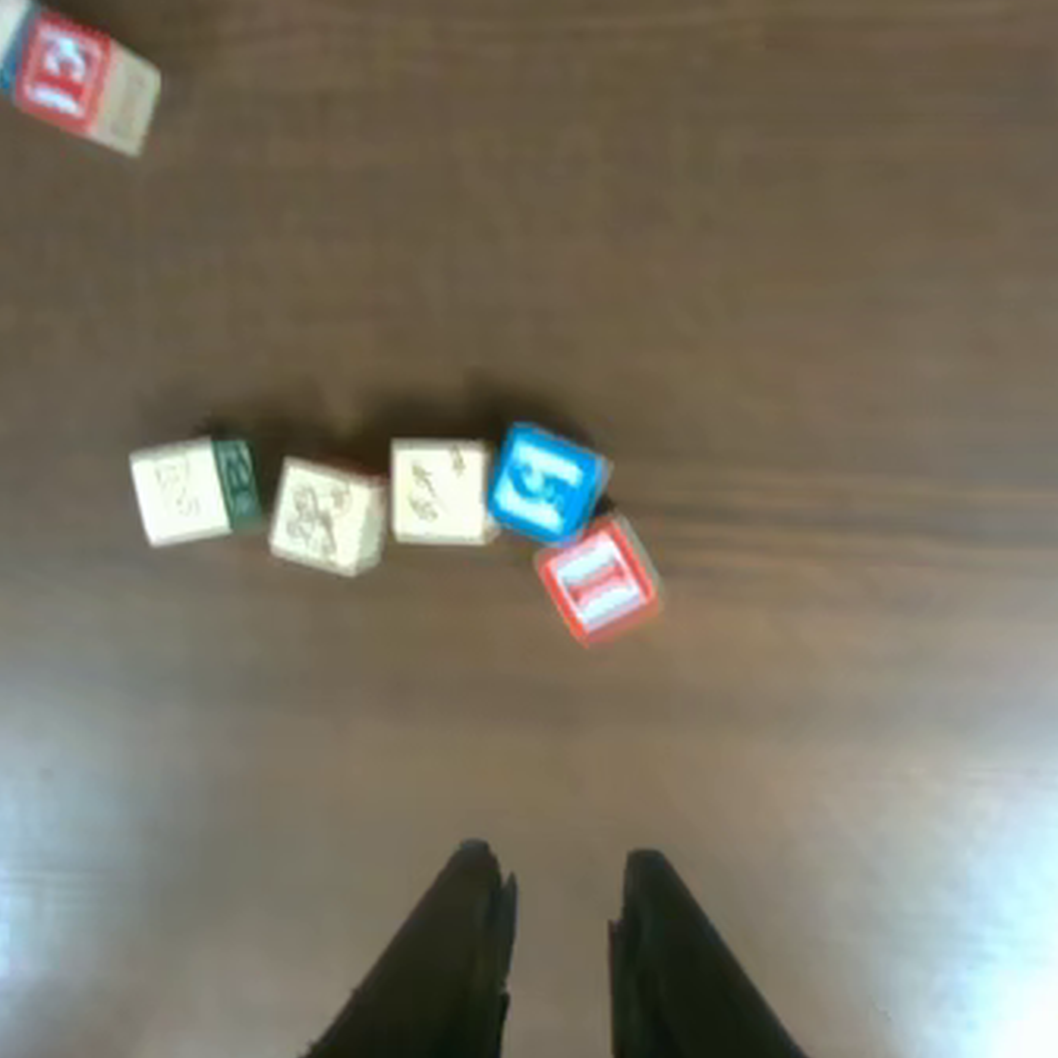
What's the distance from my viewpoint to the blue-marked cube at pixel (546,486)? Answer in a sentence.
The camera is 0.322 m from the blue-marked cube at pixel (546,486).
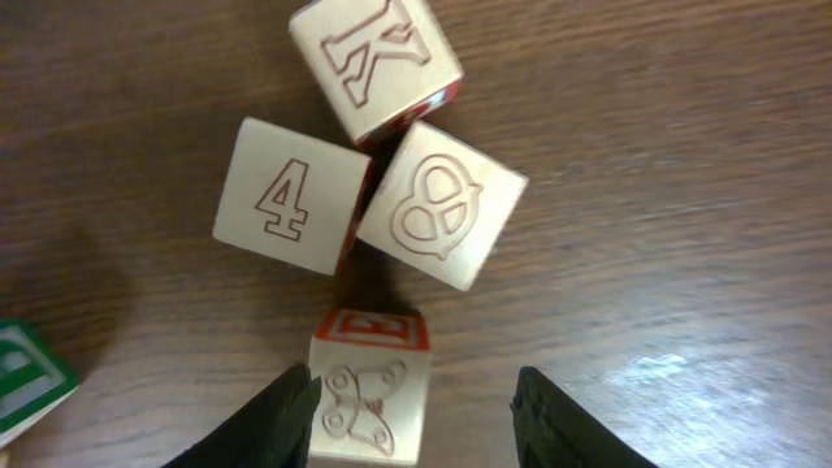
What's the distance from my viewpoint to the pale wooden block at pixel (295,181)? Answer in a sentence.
The camera is 0.099 m from the pale wooden block at pixel (295,181).
